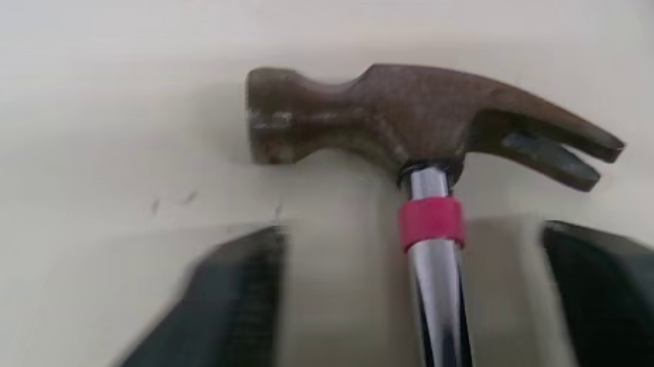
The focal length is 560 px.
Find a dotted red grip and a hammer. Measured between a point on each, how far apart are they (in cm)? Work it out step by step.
Dotted red grip: at (430, 218), depth ≈ 9.9 cm
Hammer: at (414, 119), depth ≈ 10.8 cm
Difference in the image plane ≈ 1.9 cm
Depth difference = 10.8 - 9.9 = 0.9 cm
Distance = sqrt(difference in the image plane^2 + depth difference^2) = sqrt(1.9^2 + 0.9^2) = 2.1 cm
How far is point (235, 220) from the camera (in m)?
0.106
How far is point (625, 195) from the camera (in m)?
0.111
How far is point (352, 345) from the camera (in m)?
0.094
